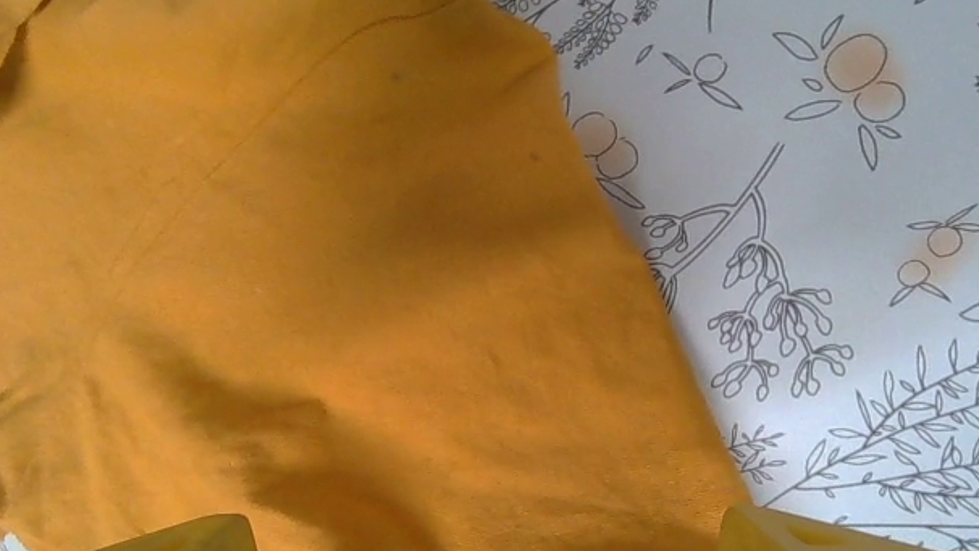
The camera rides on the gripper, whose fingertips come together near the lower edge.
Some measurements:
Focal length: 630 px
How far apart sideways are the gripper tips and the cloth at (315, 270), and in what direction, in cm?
left by 4.1
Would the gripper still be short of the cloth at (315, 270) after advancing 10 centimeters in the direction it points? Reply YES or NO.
NO
